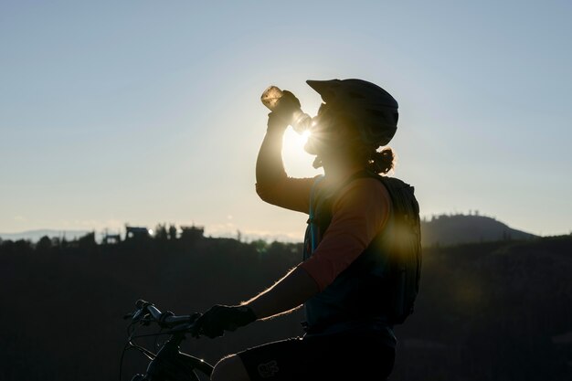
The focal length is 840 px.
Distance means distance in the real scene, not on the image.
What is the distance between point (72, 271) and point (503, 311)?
96.1 feet

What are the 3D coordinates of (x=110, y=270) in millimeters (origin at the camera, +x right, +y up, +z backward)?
(-12585, -5753, -60406)

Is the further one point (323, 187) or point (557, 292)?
point (557, 292)

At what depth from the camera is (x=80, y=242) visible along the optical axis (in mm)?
63125

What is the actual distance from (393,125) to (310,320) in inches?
45.6

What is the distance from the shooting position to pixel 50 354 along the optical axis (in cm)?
5159

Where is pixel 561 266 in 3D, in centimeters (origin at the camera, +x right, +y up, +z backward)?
(1665, -458, -5103)

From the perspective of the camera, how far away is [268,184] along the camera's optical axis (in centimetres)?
544

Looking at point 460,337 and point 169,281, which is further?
point 169,281

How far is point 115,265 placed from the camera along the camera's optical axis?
199ft

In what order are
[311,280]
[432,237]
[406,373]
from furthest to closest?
1. [432,237]
2. [406,373]
3. [311,280]

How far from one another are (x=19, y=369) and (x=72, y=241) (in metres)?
15.7

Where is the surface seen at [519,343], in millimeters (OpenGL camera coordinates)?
(12728, -8320, -46031)

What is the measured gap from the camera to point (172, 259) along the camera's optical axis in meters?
61.2

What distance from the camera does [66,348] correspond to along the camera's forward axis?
2072 inches

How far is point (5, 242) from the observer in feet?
197

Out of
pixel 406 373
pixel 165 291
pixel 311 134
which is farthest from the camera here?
pixel 165 291

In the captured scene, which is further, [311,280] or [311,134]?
[311,134]

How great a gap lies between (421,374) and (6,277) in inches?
1197

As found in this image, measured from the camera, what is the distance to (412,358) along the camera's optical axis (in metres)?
45.6

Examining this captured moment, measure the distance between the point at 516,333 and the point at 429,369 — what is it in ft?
21.8

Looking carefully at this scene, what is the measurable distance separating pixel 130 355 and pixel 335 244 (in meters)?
43.1

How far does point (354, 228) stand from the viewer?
12.5 ft
